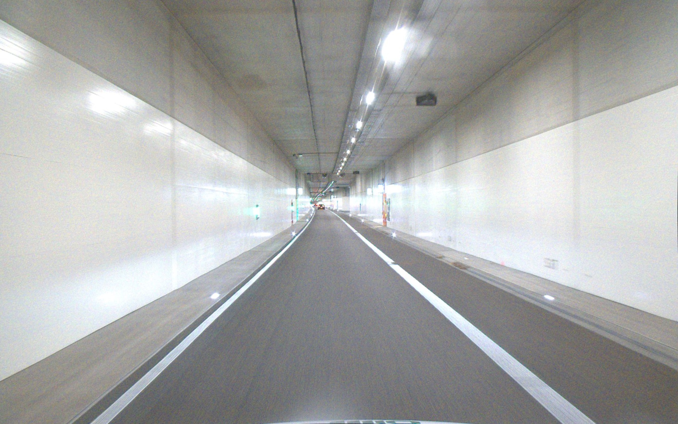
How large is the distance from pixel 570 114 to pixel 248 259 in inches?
368

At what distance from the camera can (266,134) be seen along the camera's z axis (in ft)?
87.7

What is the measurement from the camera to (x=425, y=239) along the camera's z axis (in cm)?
2555

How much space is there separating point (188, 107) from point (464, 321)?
7.00m

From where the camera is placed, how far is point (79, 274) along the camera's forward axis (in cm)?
635

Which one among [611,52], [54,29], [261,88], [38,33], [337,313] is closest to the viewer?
[38,33]

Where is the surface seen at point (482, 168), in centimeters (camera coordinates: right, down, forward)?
(417, -114, 1720)

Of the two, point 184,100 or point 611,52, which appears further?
point 184,100

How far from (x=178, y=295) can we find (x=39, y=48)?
5.09 metres

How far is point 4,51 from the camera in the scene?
4.97 m

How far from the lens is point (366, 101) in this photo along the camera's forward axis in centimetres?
1970

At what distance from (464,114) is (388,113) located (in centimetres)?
413

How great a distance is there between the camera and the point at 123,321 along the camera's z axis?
7.52 m

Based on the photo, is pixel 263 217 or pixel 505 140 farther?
pixel 263 217

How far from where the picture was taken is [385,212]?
1753 inches

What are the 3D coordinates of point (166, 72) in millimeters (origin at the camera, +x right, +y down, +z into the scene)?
(-3131, -2286, 10024)

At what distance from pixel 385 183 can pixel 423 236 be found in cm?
1719

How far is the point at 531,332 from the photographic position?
7.02 m

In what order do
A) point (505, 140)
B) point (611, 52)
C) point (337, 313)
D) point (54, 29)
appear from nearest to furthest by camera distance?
point (54, 29) → point (337, 313) → point (611, 52) → point (505, 140)

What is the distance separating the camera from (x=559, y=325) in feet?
24.3

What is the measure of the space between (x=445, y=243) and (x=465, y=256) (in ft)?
18.4

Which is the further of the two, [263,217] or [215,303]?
[263,217]

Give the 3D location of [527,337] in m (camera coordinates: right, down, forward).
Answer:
(2.16, 1.45, 6.74)
